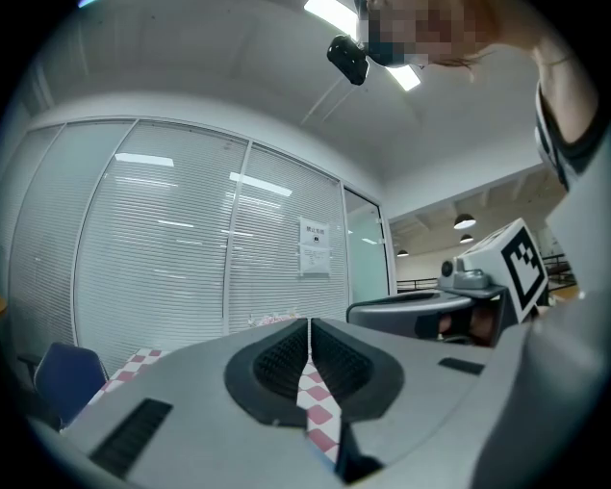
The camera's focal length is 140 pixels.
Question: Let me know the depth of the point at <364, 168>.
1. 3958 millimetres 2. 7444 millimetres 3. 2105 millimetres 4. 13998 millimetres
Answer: 3. 2105 millimetres

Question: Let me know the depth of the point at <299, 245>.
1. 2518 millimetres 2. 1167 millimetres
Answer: 2. 1167 millimetres

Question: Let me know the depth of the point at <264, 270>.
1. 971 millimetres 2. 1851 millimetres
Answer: 1. 971 millimetres

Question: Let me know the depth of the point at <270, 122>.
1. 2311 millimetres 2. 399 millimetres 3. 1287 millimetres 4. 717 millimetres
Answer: 3. 1287 millimetres

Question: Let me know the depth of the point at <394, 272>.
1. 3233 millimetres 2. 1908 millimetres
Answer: 2. 1908 millimetres

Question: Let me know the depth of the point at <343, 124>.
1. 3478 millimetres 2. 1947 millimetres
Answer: 2. 1947 millimetres

